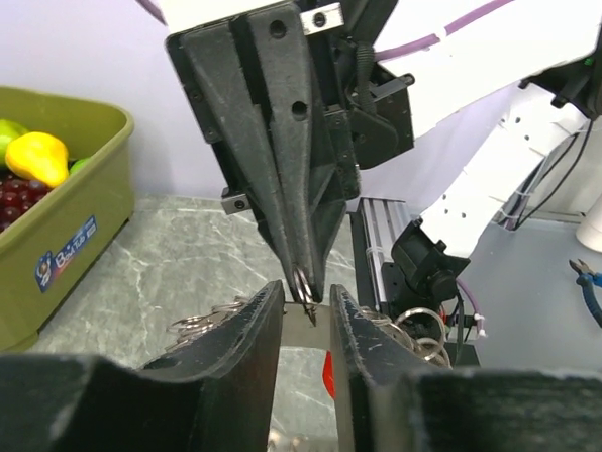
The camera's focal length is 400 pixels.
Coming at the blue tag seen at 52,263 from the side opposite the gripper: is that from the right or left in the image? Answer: Left.
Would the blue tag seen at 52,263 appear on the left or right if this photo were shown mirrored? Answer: Right.
